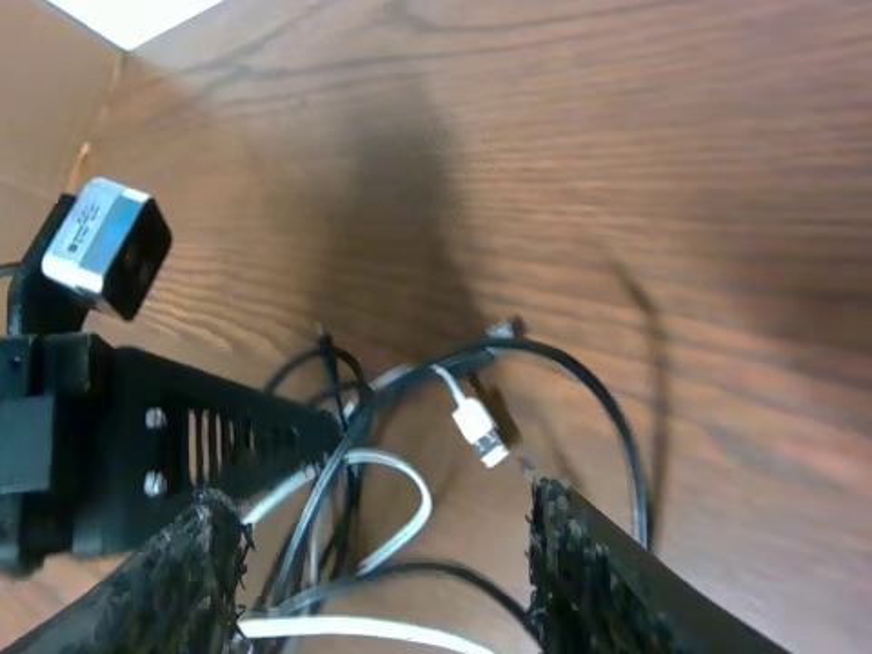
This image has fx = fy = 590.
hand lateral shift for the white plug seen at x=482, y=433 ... Right by 4.6 cm
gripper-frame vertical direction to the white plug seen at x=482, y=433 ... Down
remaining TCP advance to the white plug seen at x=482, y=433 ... 13.8 cm
